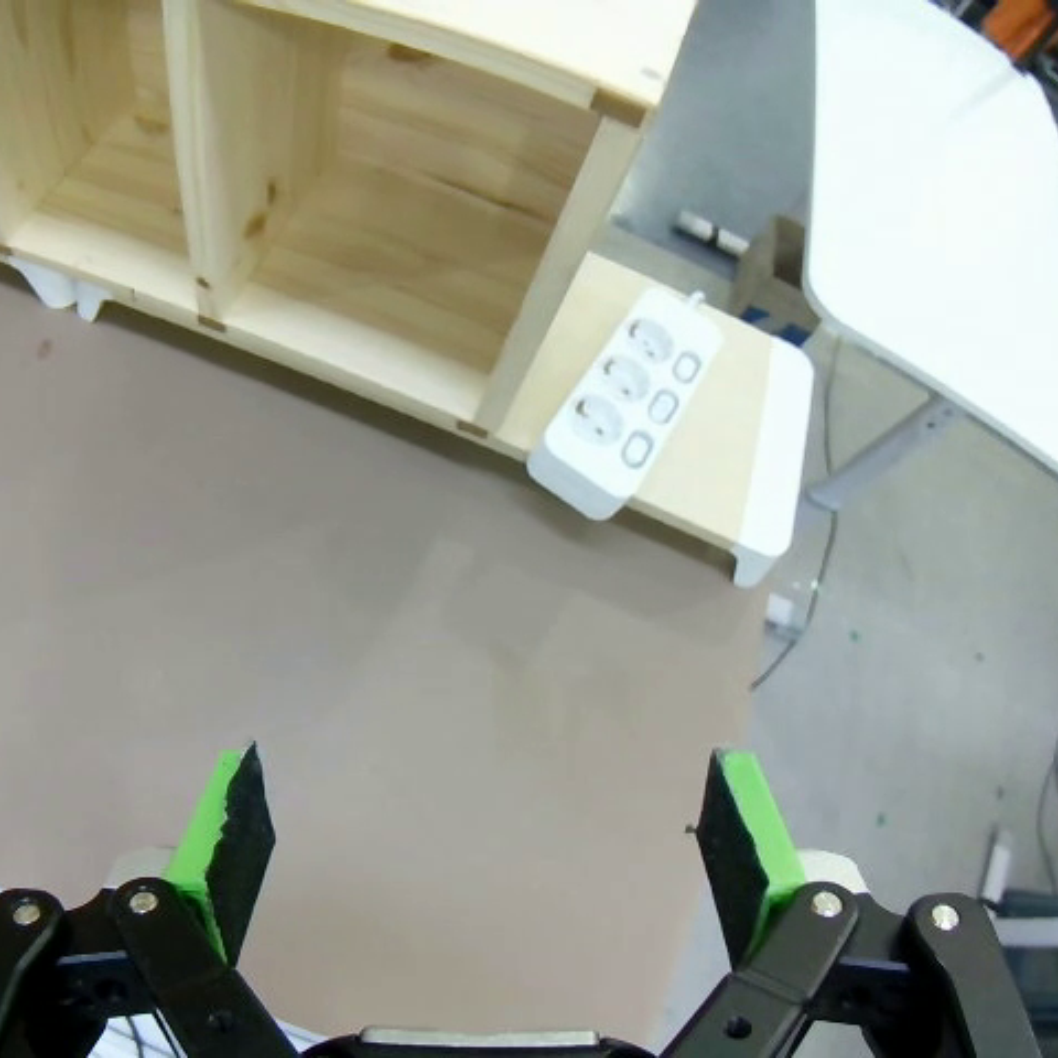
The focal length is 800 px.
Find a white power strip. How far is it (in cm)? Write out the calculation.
Location: (616, 419)
Edge pixels: (589, 368), (675, 427)
Apparent size = sqrt((675 - 589)^2 + (427 - 368)^2) = 104 px
Physical size: about 6.9 cm
Depth = focal length * physical size / apparent size = 800 * 6.9 / 104 = 53.1 cm
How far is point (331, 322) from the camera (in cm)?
51.8
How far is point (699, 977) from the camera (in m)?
1.307
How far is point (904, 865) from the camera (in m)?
1.468
